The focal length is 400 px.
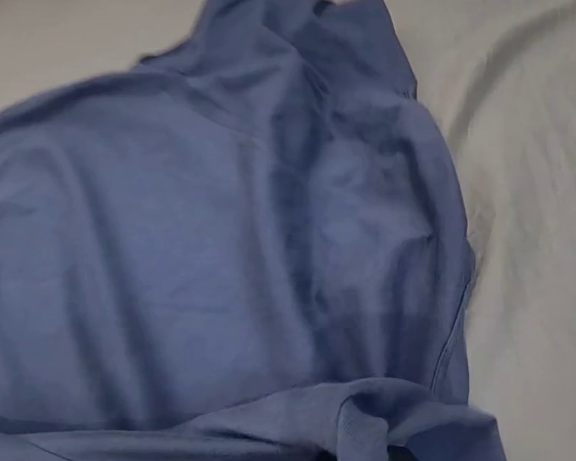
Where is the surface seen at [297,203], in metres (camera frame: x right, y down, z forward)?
(0.004, -0.014, 0.206)

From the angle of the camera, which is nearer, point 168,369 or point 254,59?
point 168,369

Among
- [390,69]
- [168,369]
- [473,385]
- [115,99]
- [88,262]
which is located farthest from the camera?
[115,99]

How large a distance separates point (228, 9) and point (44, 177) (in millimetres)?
187

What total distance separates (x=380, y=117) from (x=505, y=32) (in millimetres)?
186

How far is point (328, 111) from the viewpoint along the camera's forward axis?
9.39 inches

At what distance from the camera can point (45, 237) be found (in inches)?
9.34

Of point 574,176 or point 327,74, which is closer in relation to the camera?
point 574,176

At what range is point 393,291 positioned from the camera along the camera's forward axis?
16.7cm

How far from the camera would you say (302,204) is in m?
0.21

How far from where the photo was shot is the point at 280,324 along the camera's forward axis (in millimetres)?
176

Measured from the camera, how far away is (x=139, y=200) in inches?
9.28

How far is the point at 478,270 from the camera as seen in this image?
17.5 centimetres

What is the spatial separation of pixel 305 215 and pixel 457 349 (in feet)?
0.32

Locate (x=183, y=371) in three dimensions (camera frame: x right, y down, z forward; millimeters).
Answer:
(-49, 62, 173)

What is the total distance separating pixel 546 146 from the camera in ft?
0.70

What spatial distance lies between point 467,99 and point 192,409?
9.69 inches

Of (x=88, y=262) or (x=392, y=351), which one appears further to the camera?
(x=88, y=262)

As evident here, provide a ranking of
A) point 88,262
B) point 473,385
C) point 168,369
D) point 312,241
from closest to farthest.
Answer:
point 473,385 < point 168,369 < point 312,241 < point 88,262

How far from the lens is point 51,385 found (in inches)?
7.03

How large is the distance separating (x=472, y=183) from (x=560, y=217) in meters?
0.05

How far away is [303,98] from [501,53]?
0.574 feet

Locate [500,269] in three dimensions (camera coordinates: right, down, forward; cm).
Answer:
(10.2, 1.7, 17.3)
